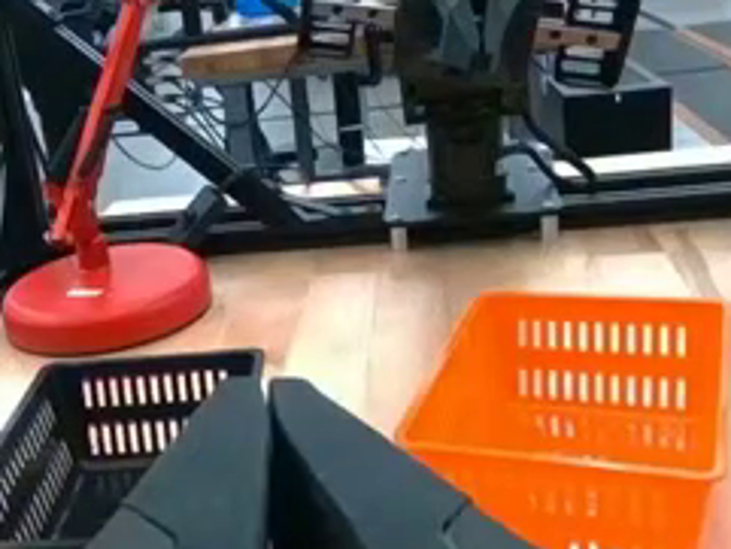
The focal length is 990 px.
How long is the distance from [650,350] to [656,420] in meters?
0.032

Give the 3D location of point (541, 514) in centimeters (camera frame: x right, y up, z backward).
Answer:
(6.1, -8.6, -37.2)

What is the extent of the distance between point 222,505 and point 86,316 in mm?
572

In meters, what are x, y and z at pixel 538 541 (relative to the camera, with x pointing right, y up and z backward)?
(0.061, -0.097, -0.376)

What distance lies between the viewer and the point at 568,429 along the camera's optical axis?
1.614 feet

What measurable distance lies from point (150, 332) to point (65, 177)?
0.172 meters

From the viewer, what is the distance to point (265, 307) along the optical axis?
667 millimetres

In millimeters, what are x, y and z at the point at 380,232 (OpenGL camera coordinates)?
(8, 33, -769)

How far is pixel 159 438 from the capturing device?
1.612 feet

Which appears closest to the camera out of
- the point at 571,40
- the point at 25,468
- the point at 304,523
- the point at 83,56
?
the point at 304,523

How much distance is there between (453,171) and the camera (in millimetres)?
755

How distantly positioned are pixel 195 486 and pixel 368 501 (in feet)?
0.044

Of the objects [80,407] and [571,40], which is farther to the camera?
[571,40]

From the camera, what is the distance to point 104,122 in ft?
2.289

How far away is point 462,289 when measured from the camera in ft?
2.177

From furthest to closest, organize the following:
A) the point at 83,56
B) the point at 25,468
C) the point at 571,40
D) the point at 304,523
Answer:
the point at 83,56, the point at 571,40, the point at 25,468, the point at 304,523

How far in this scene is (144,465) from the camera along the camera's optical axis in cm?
48.7

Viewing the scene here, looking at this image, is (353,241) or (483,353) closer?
(483,353)

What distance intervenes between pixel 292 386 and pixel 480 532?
3.5 cm

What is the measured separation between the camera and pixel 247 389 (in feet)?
0.332

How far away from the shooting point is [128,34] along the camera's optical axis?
70.9 cm

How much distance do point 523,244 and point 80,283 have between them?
31.8 cm
